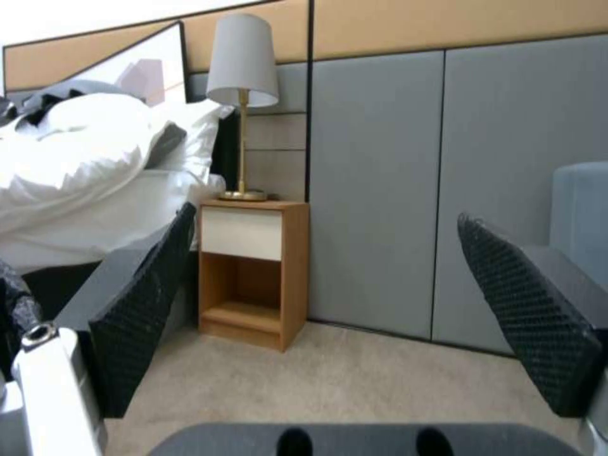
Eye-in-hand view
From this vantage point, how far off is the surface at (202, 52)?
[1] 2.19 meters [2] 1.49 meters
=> [2] 1.49 meters
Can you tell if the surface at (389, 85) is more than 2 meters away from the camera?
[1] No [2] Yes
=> [1] No
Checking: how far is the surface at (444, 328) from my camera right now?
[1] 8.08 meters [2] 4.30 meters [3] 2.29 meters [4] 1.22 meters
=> [4] 1.22 meters
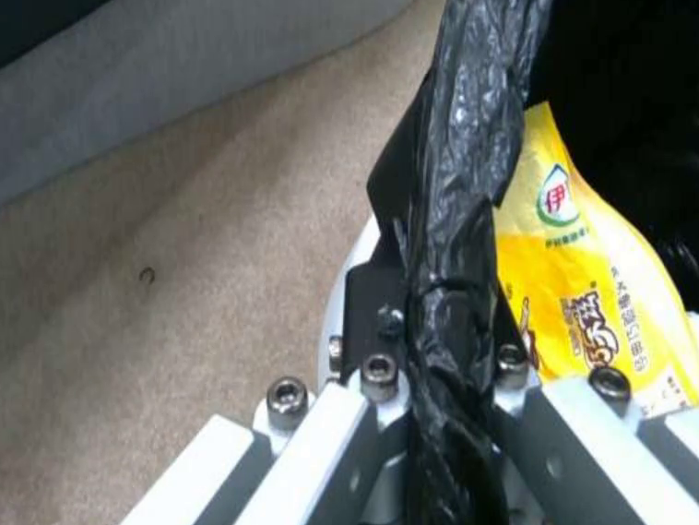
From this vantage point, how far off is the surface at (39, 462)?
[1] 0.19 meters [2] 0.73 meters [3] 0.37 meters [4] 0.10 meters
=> [3] 0.37 meters
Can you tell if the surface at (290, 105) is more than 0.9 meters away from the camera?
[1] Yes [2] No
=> [2] No
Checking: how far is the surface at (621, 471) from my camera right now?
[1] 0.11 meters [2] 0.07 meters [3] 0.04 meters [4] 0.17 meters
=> [2] 0.07 meters
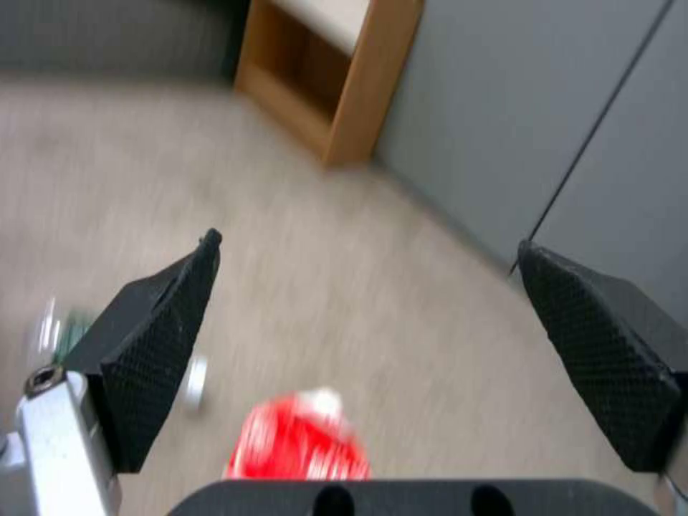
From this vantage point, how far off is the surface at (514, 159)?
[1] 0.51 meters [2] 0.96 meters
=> [2] 0.96 meters
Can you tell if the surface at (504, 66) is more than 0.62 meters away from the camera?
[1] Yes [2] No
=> [1] Yes
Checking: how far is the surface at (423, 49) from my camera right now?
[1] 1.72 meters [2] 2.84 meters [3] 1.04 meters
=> [3] 1.04 meters
